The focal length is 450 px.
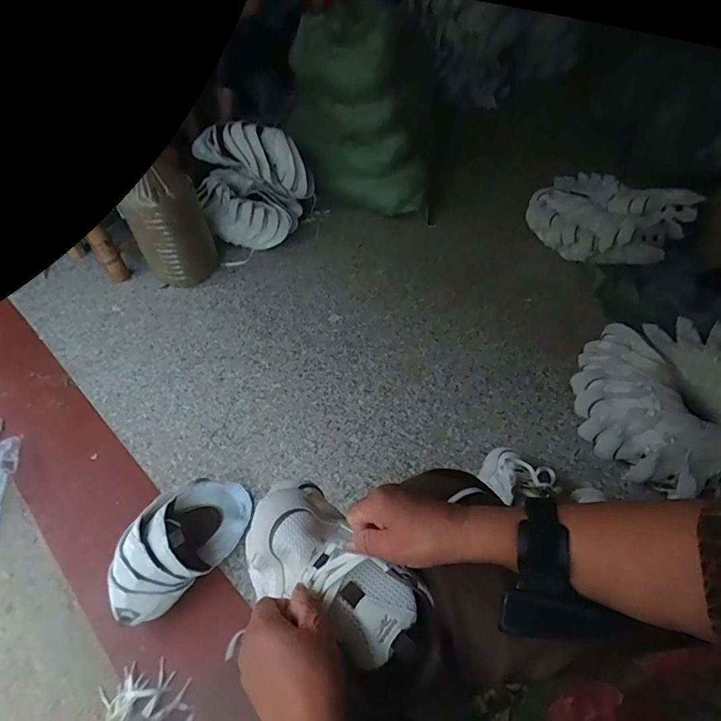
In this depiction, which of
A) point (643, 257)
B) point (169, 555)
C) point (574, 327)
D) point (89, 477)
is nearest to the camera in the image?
point (169, 555)

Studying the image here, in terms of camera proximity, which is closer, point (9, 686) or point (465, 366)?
point (9, 686)

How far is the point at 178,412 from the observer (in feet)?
3.608

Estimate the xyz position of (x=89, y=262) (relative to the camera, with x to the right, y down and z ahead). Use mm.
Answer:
(-972, -352, 1598)

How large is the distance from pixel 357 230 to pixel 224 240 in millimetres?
478

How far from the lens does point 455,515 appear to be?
1.200 ft

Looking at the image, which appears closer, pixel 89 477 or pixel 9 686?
pixel 9 686

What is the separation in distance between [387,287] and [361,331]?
21.9 centimetres

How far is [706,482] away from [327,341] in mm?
872

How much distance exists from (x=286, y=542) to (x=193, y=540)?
52.1cm

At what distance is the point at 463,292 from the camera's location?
1.345m

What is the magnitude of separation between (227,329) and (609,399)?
99.1 centimetres

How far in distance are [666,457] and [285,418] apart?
0.776m

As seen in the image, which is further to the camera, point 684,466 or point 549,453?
point 549,453

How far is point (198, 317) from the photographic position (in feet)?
4.408

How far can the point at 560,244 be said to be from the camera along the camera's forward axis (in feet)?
4.431

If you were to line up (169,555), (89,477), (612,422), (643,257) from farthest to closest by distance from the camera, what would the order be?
(643,257)
(89,477)
(612,422)
(169,555)

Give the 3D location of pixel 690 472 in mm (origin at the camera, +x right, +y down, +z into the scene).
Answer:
(587, 198, 793)

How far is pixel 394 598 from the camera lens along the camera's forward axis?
0.393m

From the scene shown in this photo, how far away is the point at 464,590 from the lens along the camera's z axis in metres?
0.400

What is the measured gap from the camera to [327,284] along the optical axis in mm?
1418

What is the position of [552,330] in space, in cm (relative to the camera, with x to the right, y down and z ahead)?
(49.7, -7.8, 115.6)

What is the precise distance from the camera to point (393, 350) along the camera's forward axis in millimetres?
1190
